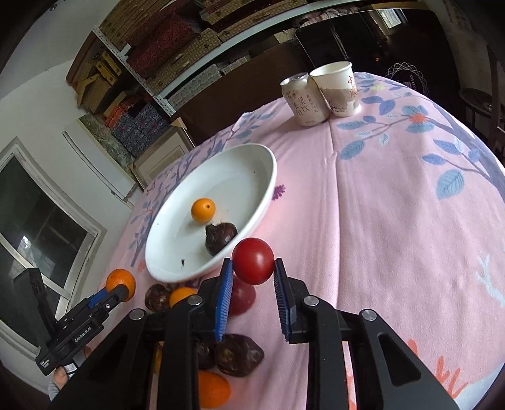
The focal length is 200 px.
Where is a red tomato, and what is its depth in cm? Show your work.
Position in the image: (253, 255)
Endpoints: (253, 237), (253, 284)
Size in the image = 284 - 237 = 47 px
Real size ~ 2.9 cm
Depth = focal length * real size / size in the image = 200 * 2.9 / 47 = 12.3 cm
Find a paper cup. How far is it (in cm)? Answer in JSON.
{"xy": [334, 79], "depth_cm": 21.4}
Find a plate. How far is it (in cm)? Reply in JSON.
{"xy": [237, 178], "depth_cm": 31.4}
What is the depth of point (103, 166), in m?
1.161
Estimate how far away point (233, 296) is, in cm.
15.4
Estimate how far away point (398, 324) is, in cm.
8.9
